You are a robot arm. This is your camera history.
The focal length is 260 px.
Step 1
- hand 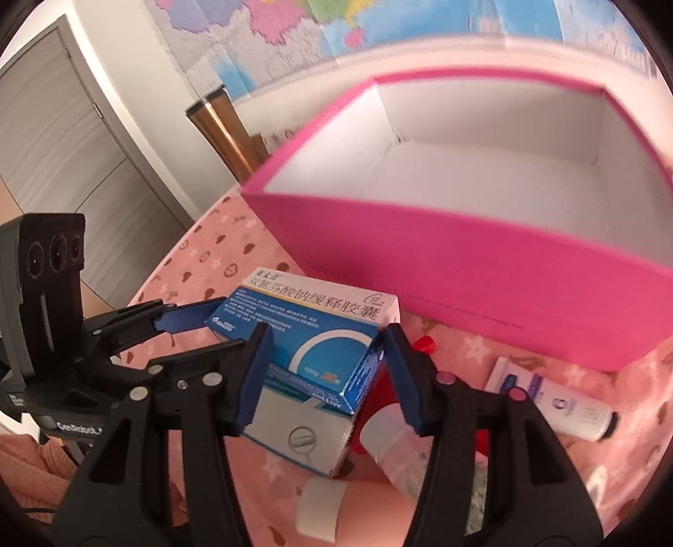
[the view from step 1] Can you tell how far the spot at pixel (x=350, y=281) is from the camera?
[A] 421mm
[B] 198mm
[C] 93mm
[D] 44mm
B
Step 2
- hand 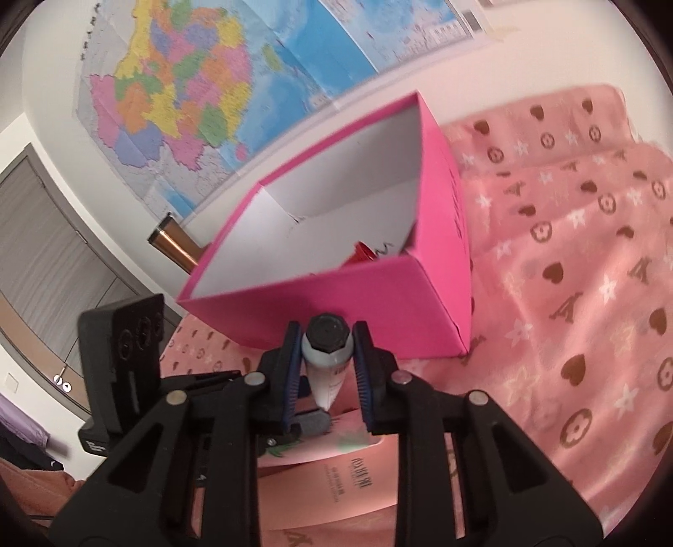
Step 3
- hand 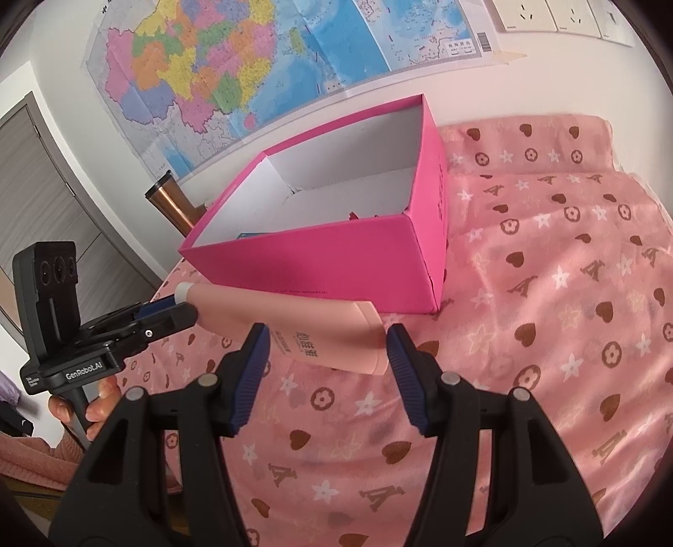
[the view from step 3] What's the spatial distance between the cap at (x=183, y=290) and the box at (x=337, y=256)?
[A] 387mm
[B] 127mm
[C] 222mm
B
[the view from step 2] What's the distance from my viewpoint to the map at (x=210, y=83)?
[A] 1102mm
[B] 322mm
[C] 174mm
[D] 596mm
B
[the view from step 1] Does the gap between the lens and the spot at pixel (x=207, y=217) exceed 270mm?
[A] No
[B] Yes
B
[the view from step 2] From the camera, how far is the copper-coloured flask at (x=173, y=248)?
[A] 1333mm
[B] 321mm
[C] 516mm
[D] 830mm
C
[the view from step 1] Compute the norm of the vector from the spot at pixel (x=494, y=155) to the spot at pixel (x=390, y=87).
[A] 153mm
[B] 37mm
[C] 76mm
A
